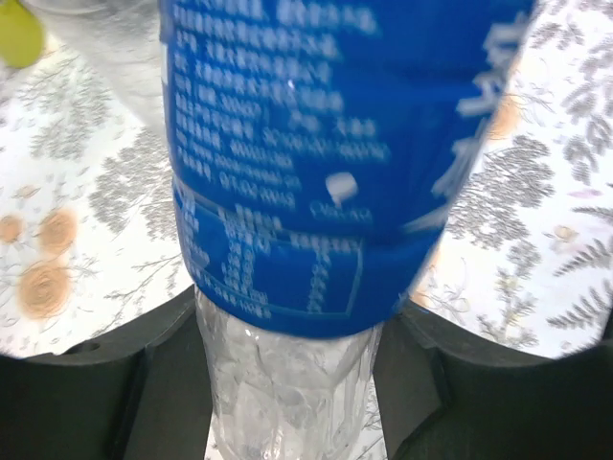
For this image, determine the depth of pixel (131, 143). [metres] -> That's 0.274 m.
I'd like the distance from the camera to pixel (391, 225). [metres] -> It's 0.067 m away.
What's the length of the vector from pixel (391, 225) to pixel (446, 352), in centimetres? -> approx 2.7 cm
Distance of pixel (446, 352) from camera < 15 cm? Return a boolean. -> true
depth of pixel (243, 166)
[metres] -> It's about 0.062 m away.
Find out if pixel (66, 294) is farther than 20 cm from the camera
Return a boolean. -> true
